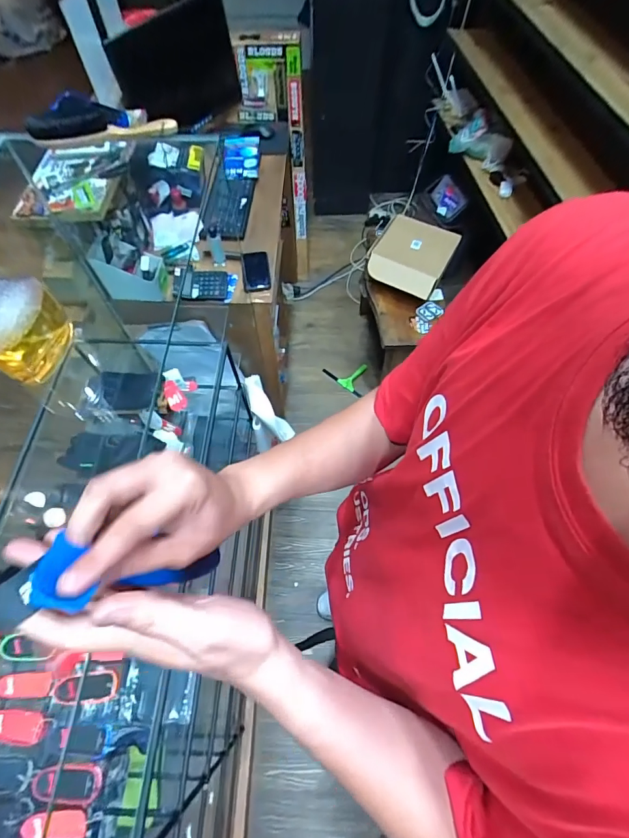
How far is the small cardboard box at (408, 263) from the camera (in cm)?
145.9
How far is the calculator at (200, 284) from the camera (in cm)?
111.4
